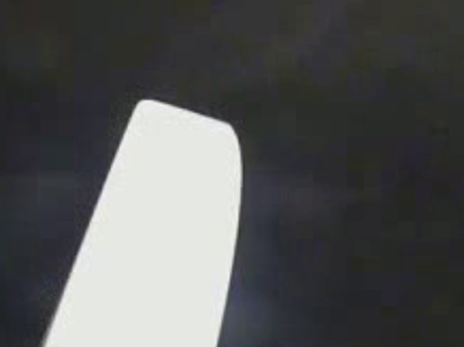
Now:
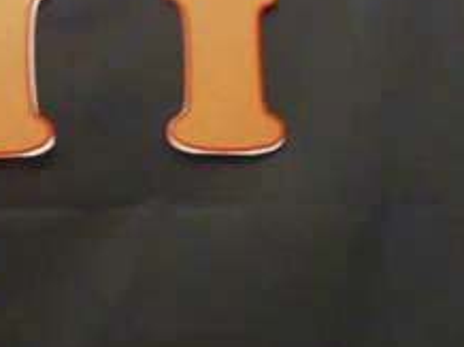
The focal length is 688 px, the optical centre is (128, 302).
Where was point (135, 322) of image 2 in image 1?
[356, 49]
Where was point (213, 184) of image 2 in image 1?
out of view
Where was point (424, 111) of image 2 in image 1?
out of view
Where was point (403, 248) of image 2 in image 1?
out of view
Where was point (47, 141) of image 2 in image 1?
out of view
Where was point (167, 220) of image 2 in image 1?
out of view
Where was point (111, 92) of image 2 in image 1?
out of view
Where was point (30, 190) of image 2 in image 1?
out of view
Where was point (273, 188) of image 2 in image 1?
out of view
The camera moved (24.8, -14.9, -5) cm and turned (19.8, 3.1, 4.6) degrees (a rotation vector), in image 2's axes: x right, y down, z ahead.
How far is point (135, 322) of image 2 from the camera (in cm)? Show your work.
Match in image 1: (356, 49)
Lens distortion: too large to triangulate
Estimated depth ~ 105.6 cm
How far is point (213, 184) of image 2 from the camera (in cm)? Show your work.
Match in image 1: out of view, so can't triangulate
Estimated depth ~ 103.6 cm
